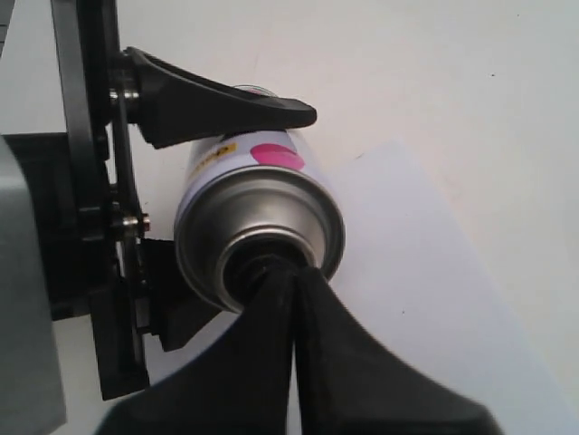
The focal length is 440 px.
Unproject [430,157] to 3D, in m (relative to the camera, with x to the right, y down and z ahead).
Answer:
(0.096, -0.028, 0.303)

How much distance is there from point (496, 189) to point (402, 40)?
162 mm

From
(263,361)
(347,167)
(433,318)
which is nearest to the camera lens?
(263,361)

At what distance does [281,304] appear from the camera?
0.095 meters

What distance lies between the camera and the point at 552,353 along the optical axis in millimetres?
220

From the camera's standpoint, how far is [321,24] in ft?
1.362

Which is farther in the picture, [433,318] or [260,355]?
[433,318]

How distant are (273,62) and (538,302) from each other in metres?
0.285

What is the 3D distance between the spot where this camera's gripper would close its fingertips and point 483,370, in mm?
150

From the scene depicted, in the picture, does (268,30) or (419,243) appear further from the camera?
(268,30)

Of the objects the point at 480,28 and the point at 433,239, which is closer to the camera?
the point at 433,239

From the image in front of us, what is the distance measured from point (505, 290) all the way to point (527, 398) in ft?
0.177

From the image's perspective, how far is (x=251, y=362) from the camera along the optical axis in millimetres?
70

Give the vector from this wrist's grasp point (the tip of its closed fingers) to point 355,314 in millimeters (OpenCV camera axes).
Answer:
(37, 33, 138)

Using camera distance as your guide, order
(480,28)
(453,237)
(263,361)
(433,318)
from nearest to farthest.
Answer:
1. (263,361)
2. (433,318)
3. (453,237)
4. (480,28)

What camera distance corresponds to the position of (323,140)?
339mm

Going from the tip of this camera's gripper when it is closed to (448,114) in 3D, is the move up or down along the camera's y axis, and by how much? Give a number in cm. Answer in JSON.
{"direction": "up", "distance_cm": 9.3}

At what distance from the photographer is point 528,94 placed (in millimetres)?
308

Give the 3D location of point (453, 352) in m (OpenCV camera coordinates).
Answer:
(0.085, 0.079, 0.232)

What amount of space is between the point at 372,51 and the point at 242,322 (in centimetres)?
33.4

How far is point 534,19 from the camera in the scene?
1.125ft

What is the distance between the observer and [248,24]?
449mm

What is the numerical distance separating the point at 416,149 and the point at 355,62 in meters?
0.108

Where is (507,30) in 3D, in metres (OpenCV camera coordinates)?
(0.168, -0.129, 0.345)

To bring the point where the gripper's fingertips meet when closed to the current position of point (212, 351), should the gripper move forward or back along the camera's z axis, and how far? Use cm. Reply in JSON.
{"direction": "back", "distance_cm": 4.5}

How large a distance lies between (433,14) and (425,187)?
175 mm

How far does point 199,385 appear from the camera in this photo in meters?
0.062
